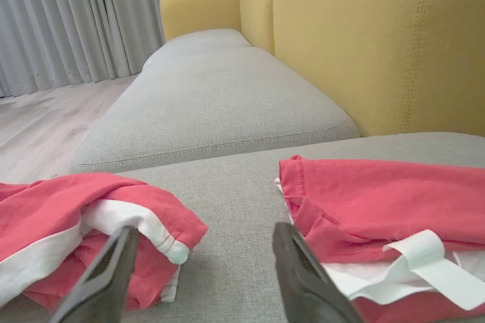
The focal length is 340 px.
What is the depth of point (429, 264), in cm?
18.4
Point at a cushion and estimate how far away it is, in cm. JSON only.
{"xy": [213, 104], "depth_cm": 68.9}
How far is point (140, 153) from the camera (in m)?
0.60
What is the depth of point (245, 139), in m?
0.59
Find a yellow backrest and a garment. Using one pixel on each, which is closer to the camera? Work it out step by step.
Yellow backrest: pixel (438, 27), depth ≈ 46.3 cm
Garment: pixel (18, 243), depth ≈ 21.6 cm
Comparison: 21.6 < 46.3
Closer: garment
